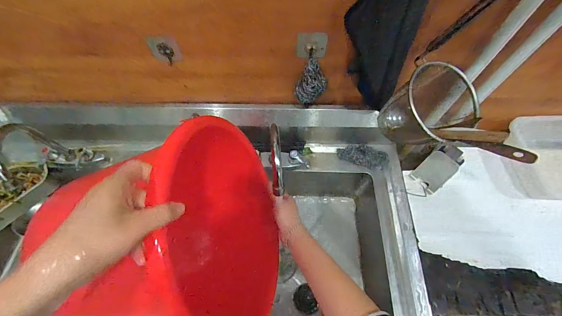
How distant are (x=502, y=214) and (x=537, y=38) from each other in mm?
382

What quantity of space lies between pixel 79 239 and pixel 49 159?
652mm

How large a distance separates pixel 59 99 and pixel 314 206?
764 millimetres

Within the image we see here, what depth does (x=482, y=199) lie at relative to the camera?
615mm

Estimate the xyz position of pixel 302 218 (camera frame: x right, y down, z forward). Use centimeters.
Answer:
(6.6, 18.3, 78.9)

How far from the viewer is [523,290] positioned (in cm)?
53.6

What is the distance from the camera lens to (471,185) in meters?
0.623

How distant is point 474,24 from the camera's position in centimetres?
44.5

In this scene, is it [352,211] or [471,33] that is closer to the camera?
[471,33]

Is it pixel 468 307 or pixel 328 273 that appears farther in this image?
pixel 468 307

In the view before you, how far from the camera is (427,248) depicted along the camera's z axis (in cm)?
58.2

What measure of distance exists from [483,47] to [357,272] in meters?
0.588

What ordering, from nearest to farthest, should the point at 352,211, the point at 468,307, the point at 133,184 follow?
1. the point at 133,184
2. the point at 468,307
3. the point at 352,211

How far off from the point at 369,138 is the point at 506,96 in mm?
365

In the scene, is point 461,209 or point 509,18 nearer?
point 509,18

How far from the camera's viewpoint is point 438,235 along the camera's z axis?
59.3 centimetres

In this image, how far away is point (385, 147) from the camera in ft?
2.225

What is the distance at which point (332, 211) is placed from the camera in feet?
2.654

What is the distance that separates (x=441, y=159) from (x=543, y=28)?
0.981ft

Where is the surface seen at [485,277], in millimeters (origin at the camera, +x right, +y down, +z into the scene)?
(428, 252, 548)

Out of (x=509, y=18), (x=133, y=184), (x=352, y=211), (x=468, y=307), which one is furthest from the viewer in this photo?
(x=352, y=211)

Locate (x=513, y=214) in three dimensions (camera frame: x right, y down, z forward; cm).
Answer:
(53.8, 13.1, 60.6)

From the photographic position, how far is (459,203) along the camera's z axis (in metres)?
0.616
